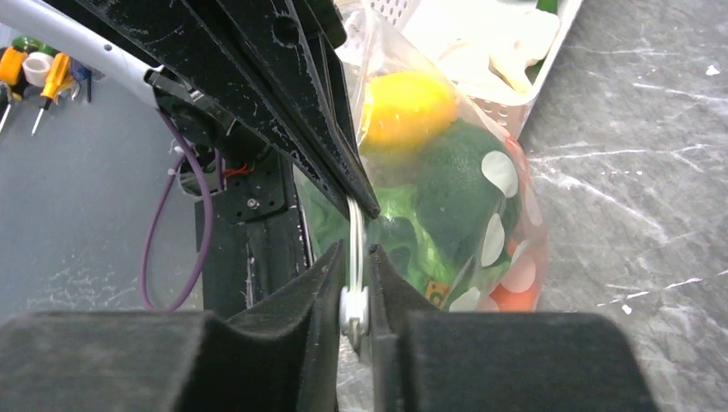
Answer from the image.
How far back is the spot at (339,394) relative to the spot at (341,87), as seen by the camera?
Close to 0.16m.

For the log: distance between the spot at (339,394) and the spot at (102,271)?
About 0.33m.

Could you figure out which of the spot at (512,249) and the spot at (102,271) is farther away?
the spot at (102,271)

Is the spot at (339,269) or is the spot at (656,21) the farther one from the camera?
That would be the spot at (656,21).

